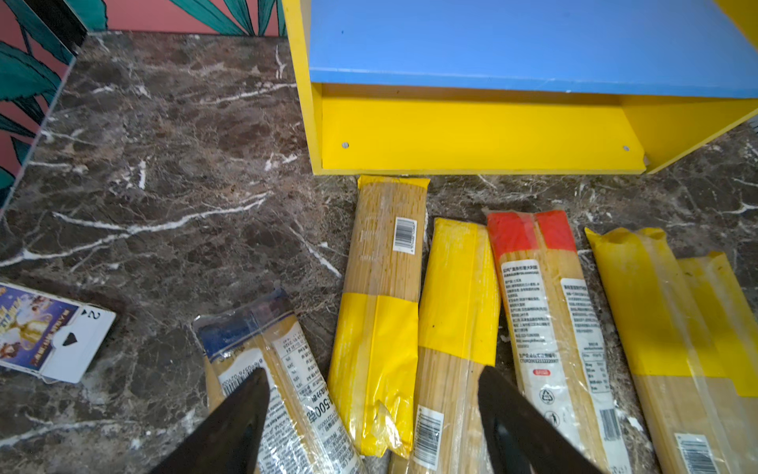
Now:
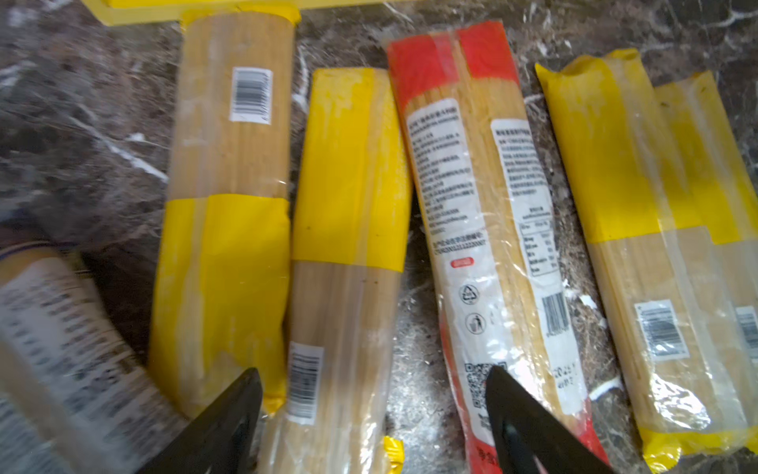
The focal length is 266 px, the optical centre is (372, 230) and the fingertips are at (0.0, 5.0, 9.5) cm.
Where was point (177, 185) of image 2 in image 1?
[354, 283]
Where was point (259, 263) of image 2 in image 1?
[403, 346]
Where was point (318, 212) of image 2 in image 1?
[441, 317]
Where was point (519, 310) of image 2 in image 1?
[583, 415]
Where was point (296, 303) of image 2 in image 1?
[423, 378]
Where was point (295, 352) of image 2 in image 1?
[422, 413]
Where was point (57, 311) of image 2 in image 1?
[304, 355]
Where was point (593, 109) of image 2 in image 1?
[631, 270]
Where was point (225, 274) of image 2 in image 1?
[384, 349]
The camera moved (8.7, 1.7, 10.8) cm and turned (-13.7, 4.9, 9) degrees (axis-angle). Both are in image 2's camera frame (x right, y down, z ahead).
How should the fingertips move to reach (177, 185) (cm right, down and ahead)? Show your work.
Match in image 1: (354, 283)
Lens distortion: small
With the camera's turn undone = (354, 283) rotated by (13.7, -4.9, -9) degrees = (335, 223)
Parallax in x = 335 - 177 = 158 px
Pixels from centre = 335 - 372 = -37 px
Depth = (focal length · move right - pixels from centre · move ahead) / parallax = (266 · 8.7 - (-37) · 10.8) / 158 = (2314.2 - (-399.6)) / 158 = 2713.8 / 158 = 17.2 cm
Right of the camera ≈ -12.6 cm
Down from the camera ≈ -2.7 cm
From the fingertips = (right, down, depth) - fingertips = (-12.6, -2.7, 17.2) - (0.0, 5.0, 9.5) = (-12.6, -7.7, 7.7) cm
Is that point where the fingertips would close? no
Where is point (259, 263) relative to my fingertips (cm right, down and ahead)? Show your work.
Match in image 1: (403, 346)
Lens distortion: small
With the camera's turn undone = (403, 346) rotated by (13.7, -4.9, -9) degrees = (390, 272)
Parallax in x = 390 - 259 = 131 px
Pixels from centre = 390 - 372 = 18 px
Depth = (focal length · move right - pixels from centre · move ahead) / parallax = (266 · 8.7 - 18 · 10.8) / 131 = (2314.2 - 194.4) / 131 = 2119.8 / 131 = 16.2 cm
Right of the camera = (x - centre x) · depth / focal length = (259 - 372) · 16.2 / 266 = -6.9 cm
Down from the camera = (y - centre y) · depth / focal length = (263 - 230) · 16.2 / 266 = 2.0 cm
From the fingertips = (right, down, depth) - fingertips = (-6.9, 2.0, 16.2) - (0.0, 5.0, 9.5) = (-6.9, -3.0, 6.7) cm
Is that point where the fingertips would close? no
